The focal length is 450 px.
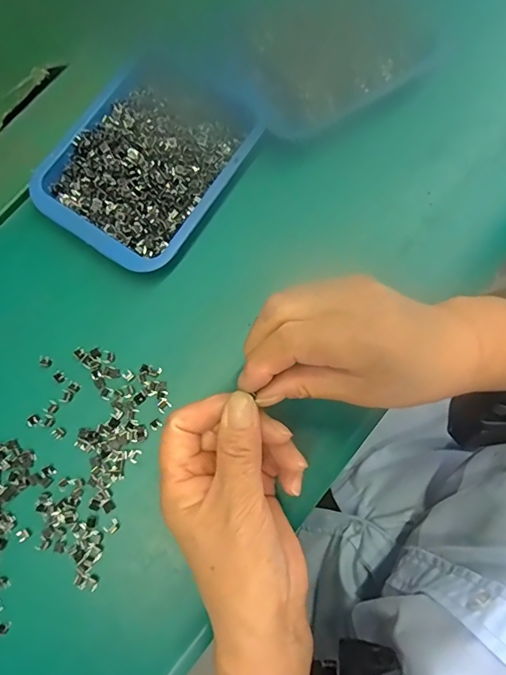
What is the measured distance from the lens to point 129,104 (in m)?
0.34

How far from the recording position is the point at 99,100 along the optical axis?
1.121 ft

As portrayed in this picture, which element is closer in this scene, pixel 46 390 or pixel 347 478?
pixel 46 390

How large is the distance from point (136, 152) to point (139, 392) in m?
0.17

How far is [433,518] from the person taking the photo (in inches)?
12.31

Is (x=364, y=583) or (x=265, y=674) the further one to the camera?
(x=364, y=583)

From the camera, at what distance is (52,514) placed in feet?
0.94

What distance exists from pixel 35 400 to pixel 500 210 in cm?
35.5

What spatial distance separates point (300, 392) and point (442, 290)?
0.510ft

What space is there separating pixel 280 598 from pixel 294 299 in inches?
5.67

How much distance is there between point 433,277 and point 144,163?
0.22m

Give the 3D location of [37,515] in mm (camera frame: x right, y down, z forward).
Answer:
(-141, 116, 287)

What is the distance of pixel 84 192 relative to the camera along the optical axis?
0.32 meters

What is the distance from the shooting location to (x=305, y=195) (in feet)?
1.13

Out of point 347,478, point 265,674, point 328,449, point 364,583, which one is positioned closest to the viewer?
point 265,674

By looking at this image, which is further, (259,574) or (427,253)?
(427,253)

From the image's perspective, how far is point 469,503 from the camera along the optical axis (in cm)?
28.8

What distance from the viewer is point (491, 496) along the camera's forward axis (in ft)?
0.90

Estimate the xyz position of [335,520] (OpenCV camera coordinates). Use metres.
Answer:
(0.075, 0.167, 0.405)

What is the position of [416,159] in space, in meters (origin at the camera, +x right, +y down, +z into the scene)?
(0.124, -0.135, 0.349)

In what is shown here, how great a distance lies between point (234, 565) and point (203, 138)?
0.28m

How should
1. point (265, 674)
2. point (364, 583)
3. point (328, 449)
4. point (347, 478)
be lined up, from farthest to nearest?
point (347, 478) > point (364, 583) > point (328, 449) > point (265, 674)

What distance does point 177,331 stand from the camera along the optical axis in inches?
12.56
